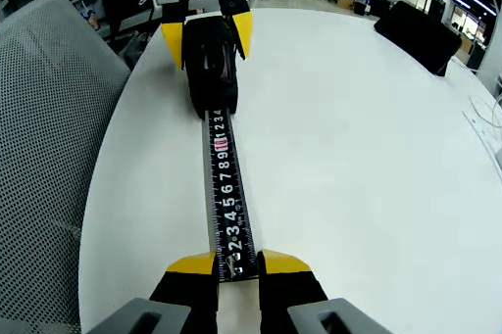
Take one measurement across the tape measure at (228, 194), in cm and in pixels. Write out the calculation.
True size ≈ 2.2 cm
Endpoints: (210, 197), (242, 192)
Size in pixels = √((242 − 210)² + (197 − 192)²) = 32 px
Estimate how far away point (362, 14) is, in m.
2.854
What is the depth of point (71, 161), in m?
0.175
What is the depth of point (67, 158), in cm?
17.1
